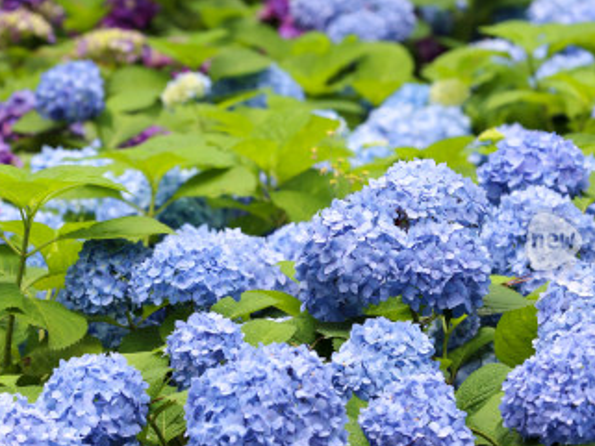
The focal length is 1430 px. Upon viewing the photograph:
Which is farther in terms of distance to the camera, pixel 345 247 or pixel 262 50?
pixel 262 50

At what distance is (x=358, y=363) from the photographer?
289 cm

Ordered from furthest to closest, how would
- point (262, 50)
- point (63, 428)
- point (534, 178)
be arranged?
point (262, 50)
point (534, 178)
point (63, 428)

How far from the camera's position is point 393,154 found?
4.09m

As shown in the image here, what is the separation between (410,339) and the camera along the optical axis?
291 centimetres

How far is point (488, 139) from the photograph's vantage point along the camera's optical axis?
395cm

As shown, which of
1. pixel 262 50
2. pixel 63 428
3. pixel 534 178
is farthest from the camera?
pixel 262 50

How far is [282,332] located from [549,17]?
98.1 inches

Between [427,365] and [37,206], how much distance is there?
889mm

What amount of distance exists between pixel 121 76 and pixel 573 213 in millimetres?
1950

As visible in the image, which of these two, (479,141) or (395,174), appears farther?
(479,141)

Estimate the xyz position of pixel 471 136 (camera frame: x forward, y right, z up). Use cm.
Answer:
(425, 51, 25)

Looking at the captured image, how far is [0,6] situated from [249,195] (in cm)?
232

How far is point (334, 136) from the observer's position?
442cm

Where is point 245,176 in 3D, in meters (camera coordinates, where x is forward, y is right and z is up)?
(3.69, -0.13, 0.12)

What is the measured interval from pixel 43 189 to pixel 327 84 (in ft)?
7.02

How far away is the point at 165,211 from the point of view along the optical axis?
3.83m

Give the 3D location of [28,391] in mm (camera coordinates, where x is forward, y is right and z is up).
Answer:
(3049, -577, -363)

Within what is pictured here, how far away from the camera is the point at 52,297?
11.0ft

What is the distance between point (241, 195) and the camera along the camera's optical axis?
380 cm

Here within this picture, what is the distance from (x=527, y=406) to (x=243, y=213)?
1365 millimetres

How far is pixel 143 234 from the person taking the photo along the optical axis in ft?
10.3

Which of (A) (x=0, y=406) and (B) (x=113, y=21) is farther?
(B) (x=113, y=21)
